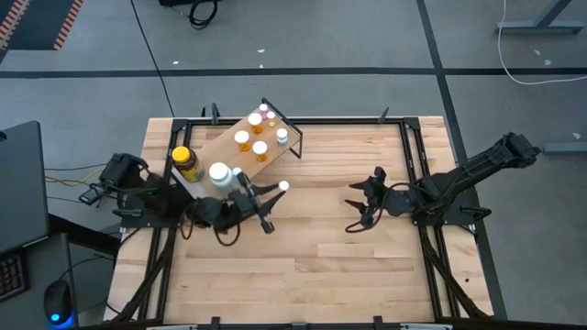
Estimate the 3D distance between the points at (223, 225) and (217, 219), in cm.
4.8
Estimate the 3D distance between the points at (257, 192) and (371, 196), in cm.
30.5
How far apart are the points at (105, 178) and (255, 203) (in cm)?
35.5
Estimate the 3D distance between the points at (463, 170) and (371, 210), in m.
0.259
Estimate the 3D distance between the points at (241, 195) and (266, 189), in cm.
8.5
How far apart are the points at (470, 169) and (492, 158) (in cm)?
5.4
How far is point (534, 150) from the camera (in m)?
0.730
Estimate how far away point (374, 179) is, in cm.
86.1
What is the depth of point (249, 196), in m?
0.794
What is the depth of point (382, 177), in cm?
85.8
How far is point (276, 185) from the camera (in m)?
0.799
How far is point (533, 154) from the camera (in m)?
0.725
